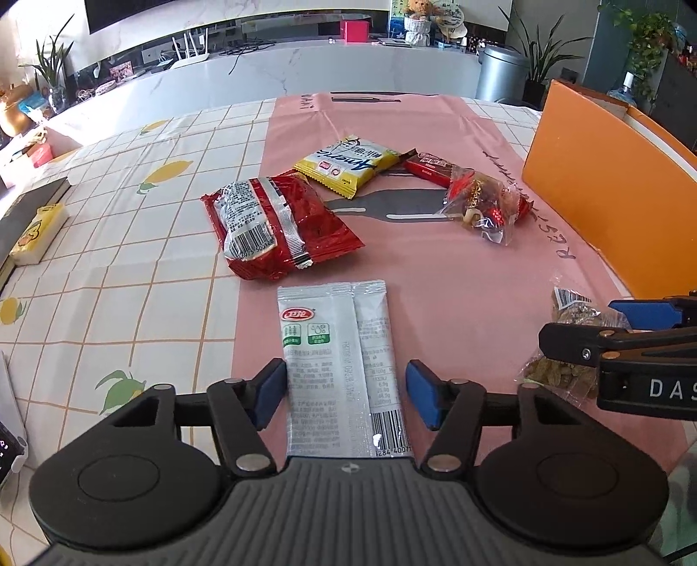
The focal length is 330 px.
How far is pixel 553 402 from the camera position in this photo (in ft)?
0.256

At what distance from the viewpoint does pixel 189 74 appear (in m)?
1.157

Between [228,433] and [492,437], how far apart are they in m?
0.127

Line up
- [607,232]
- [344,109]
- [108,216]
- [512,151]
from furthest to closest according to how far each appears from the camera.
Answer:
[344,109]
[512,151]
[108,216]
[607,232]

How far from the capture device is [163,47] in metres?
1.151

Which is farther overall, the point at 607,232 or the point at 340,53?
the point at 340,53

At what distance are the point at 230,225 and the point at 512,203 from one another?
20.2 centimetres

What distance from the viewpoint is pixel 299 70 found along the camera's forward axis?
1.272 m

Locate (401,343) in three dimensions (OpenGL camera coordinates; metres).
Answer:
(0.028, -0.028, -0.174)

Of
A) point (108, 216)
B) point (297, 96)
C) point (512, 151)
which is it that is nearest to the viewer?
point (108, 216)

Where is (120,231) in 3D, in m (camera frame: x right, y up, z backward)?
(-0.203, 0.052, -0.233)

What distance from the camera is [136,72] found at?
119.1cm

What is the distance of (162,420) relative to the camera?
71mm

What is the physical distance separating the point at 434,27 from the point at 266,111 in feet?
5.138

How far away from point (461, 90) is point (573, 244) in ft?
5.312

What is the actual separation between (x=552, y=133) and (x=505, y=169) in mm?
76

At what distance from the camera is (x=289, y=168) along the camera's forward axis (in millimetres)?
283

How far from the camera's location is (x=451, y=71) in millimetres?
1336

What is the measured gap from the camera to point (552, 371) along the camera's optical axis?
5.63 inches

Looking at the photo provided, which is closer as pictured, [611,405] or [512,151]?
[611,405]

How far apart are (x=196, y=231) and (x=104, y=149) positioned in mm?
328

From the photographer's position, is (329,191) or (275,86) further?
(275,86)

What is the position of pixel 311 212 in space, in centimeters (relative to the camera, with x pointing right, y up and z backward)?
(-2.5, 5.0, -20.6)
